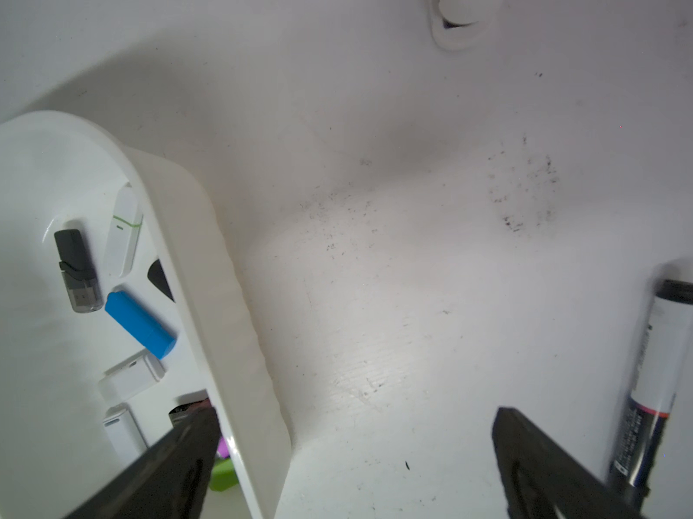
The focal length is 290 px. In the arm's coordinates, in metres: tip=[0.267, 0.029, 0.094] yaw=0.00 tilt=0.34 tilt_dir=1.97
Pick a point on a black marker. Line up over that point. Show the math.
Black marker: pixel (660, 373)
Spot straight below the gripper: (367, 323)
Gap right in the picture ≈ 0.153 m
Gap up in the picture ≈ -0.011 m
Picture right, in the arm's axes = (cos(yaw), sin(yaw)) = (cos(0.00), sin(0.00)) = (1.000, 0.000)
Picture up, in the arm's axes = (-sin(yaw), cos(yaw)) = (0.000, 1.000)
Move = gap right × picture right + gap up × picture up = 0.153 × (1.000, 0.000) + (-0.011) × (0.000, 1.000) = (0.153, -0.011) m
New position = tip + move = (0.267, 0.029) + (0.153, -0.011) = (0.420, 0.018) m
Length of the move = √(0.153² + (-0.011)²) = 0.153 m
Lined up to begin with (within 0.02 m)? 0.153 ≥ 0.02, so no
